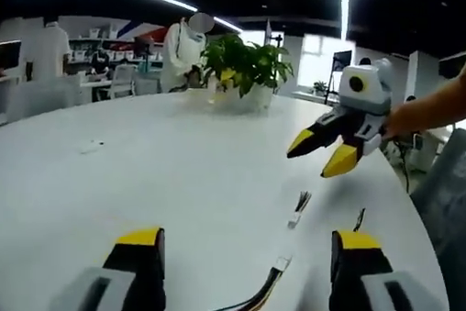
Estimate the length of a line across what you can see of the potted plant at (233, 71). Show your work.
Physical size ≈ 31.8 cm
Edge pixels: (204, 64), (279, 84)
Size in the image = √((279 − 204)² + (84 − 64)²) = 78 px
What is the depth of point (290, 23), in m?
4.814
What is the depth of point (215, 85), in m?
0.799
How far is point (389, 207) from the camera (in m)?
0.238
